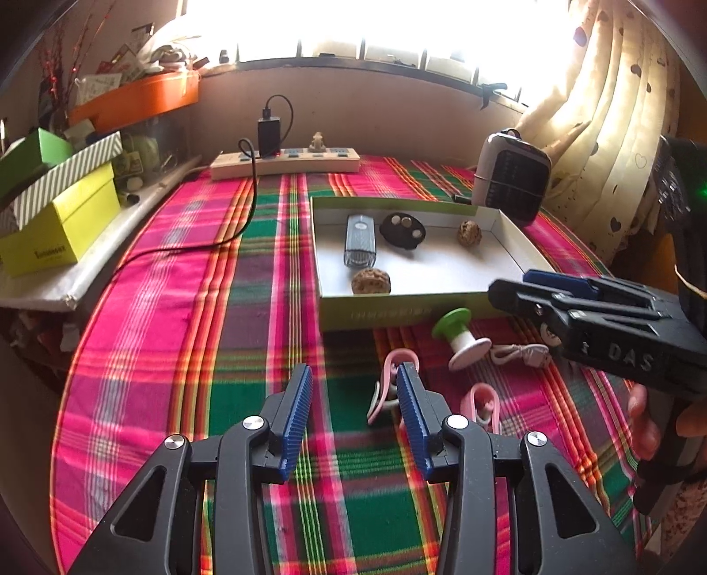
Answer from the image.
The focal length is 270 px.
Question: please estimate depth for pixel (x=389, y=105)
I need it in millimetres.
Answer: Roughly 488 millimetres.

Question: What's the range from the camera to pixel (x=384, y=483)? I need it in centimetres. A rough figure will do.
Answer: Depth: 12 centimetres.

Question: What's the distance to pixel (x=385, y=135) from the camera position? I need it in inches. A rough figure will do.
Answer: The depth is 21 inches.

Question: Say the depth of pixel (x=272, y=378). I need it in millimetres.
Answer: I'd estimate 163 millimetres.

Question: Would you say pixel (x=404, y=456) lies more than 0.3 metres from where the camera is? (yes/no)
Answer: no

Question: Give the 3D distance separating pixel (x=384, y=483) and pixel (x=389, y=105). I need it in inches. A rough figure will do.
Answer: 25 inches or so.

